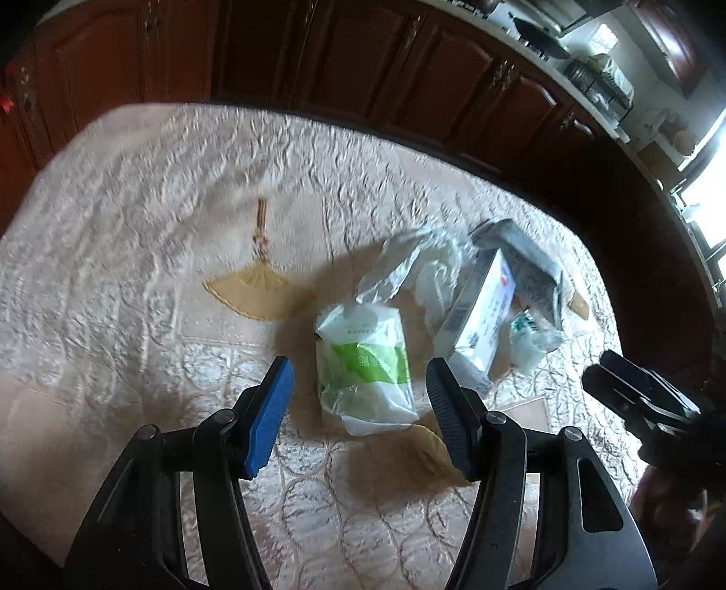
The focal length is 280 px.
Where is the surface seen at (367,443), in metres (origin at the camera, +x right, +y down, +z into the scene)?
(0.004, 0.087, 0.150)

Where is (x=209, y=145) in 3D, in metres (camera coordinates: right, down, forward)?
(-0.147, -0.148, 0.213)

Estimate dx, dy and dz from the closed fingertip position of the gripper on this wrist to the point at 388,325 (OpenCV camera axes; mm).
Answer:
(17, -18, 36)

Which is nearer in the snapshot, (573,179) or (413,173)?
(413,173)

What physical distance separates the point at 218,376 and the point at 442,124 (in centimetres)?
132.3

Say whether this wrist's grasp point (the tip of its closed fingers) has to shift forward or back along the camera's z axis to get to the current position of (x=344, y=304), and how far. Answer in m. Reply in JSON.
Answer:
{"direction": "forward", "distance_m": 0.035}

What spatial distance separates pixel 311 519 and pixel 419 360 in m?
0.124

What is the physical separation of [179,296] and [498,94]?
4.432ft

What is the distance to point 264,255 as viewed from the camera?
0.186 m

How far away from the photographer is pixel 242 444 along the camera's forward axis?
0.216 feet

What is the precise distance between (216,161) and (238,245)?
0.331ft

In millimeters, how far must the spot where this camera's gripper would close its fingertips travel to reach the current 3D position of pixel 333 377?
23

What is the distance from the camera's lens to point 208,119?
228 mm

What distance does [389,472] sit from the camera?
14.4 cm

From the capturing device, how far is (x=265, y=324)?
16.4 centimetres

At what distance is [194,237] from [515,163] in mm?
1559

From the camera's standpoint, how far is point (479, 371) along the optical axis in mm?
172

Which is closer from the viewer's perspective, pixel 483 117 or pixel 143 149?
pixel 143 149

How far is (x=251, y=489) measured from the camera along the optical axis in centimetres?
11.5

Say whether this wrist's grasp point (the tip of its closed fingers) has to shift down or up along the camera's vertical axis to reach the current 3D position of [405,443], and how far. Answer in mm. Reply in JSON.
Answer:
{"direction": "down", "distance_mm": 57}

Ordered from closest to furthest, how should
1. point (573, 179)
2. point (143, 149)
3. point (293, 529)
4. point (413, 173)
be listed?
point (293, 529) → point (143, 149) → point (413, 173) → point (573, 179)

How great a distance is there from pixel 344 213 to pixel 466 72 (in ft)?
3.666

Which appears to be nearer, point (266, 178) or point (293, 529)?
point (293, 529)

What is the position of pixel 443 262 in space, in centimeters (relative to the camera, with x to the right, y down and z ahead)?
(6.0, -2.5, 19.6)

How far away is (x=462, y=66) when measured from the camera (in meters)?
0.782

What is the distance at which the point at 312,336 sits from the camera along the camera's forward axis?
17.2 centimetres

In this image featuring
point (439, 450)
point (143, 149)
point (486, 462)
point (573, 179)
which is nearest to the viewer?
point (486, 462)
